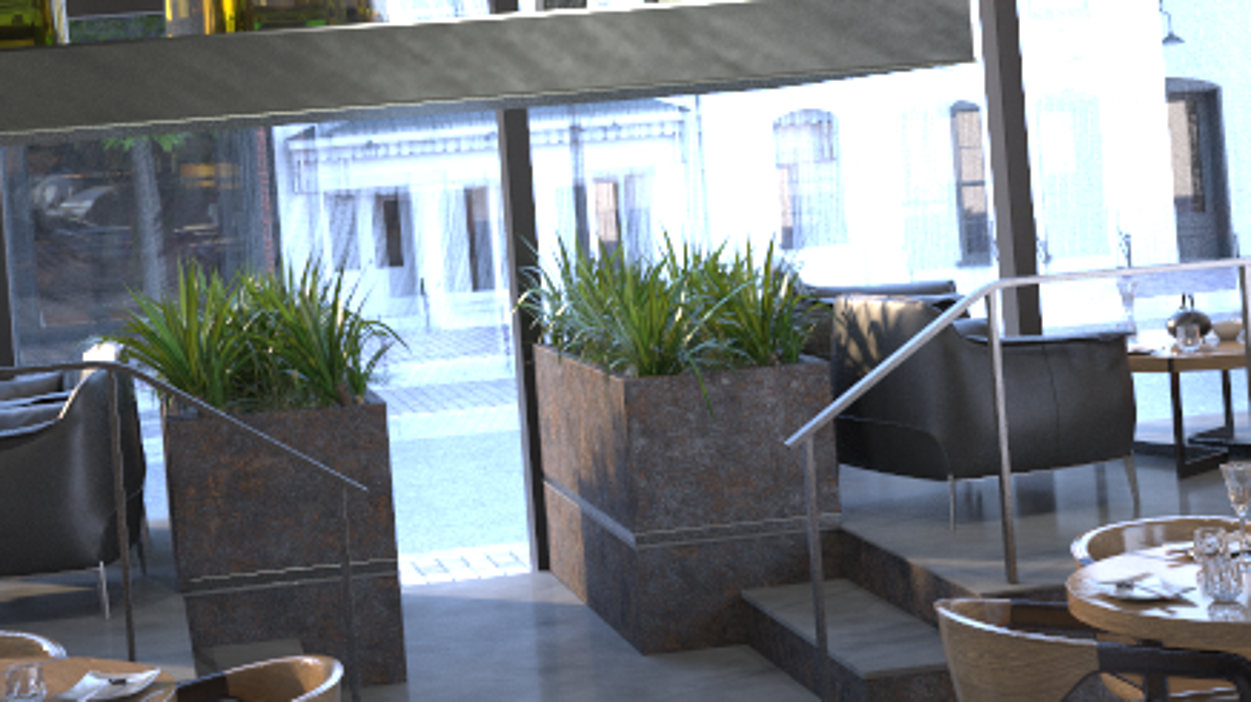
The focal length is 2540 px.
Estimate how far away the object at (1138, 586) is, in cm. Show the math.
Edges: (1082, 586), (1183, 587)
True size ~ 22.8 cm
Size in the image = sqrt((1183 - 1082)**2 + (587 - 586)**2) = 101 px
Depth = focal length * true size / size in the image = 2540 * 22.8 / 101 = 573.4 cm
